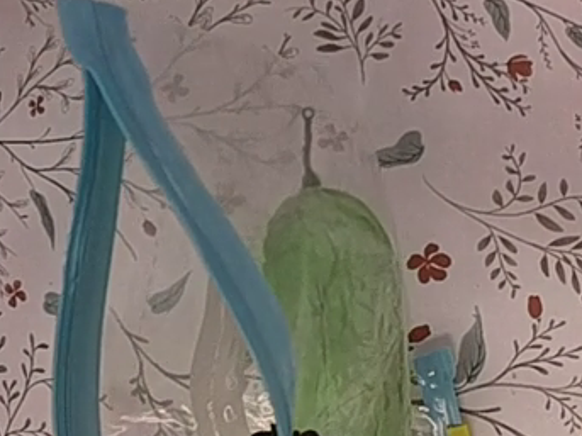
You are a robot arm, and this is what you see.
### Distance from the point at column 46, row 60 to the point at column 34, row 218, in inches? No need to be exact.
Approximately 4 in.

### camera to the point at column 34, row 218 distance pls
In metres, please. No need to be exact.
Its depth is about 0.29 m.

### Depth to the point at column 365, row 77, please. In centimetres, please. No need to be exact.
About 25 cm from the camera.

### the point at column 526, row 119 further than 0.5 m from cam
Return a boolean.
False

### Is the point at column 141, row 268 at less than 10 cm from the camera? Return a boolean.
False

